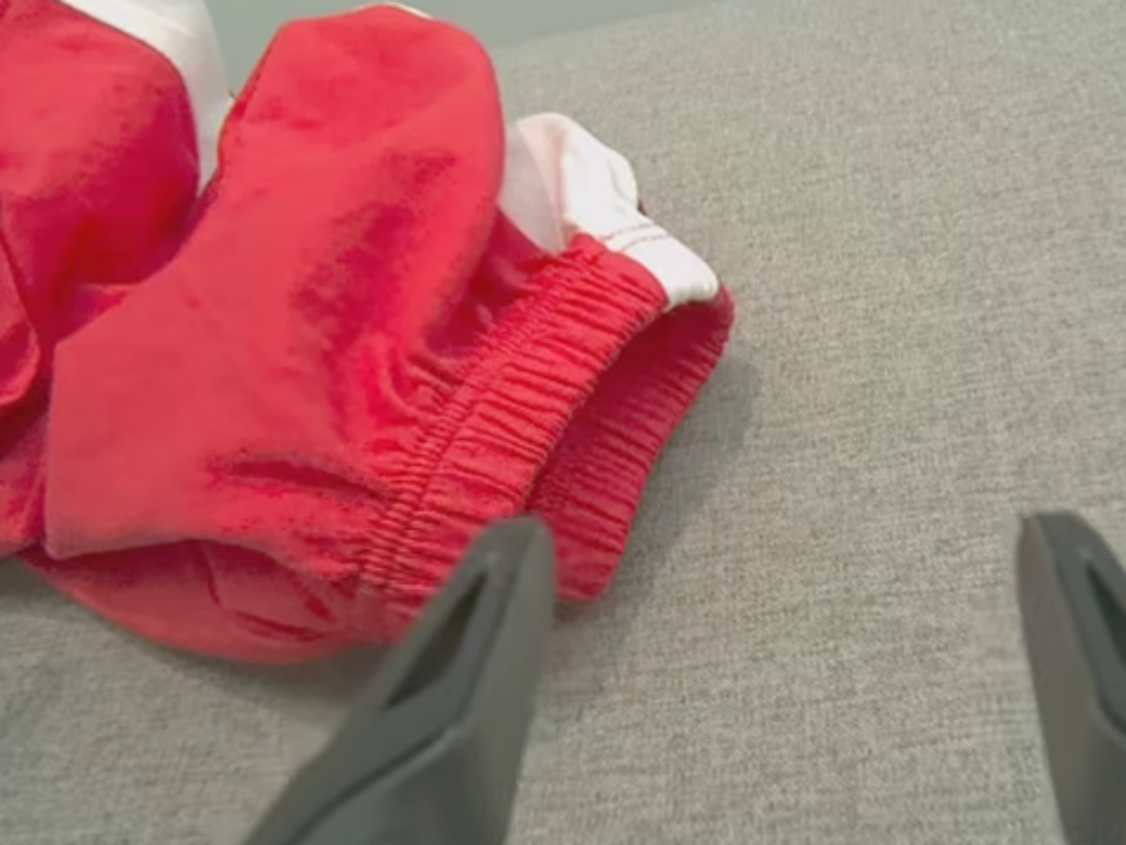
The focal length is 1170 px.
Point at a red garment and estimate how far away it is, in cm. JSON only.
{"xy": [223, 386], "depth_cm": 17.9}
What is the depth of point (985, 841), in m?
0.170
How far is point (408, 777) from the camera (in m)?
0.078
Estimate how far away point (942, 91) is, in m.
0.319
